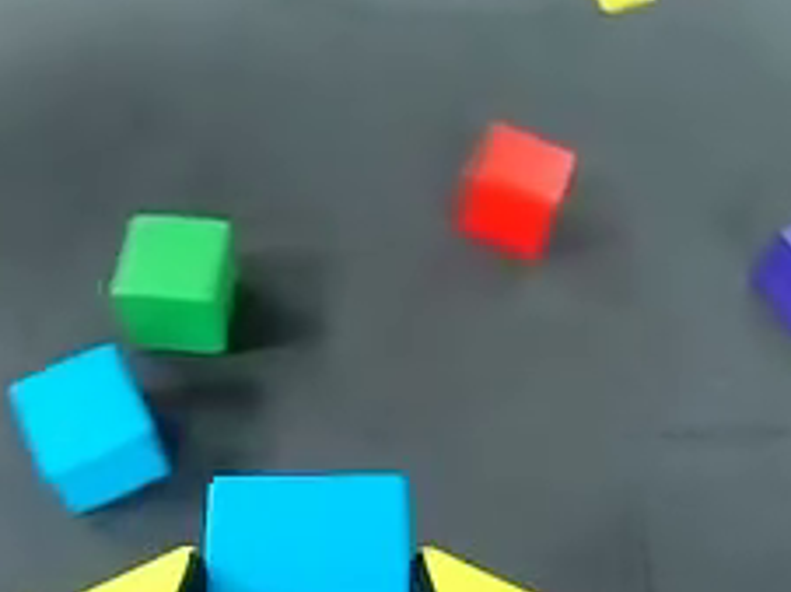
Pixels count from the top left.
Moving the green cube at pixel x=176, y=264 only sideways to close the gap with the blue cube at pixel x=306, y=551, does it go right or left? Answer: right
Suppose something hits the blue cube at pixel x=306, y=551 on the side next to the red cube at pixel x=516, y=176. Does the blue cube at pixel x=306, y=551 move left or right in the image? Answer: left
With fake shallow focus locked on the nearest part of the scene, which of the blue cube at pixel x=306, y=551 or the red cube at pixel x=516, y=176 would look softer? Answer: the red cube
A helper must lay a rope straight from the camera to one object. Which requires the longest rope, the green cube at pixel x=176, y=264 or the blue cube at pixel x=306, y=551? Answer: the green cube
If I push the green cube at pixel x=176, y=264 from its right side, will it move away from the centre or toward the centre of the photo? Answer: away from the centre
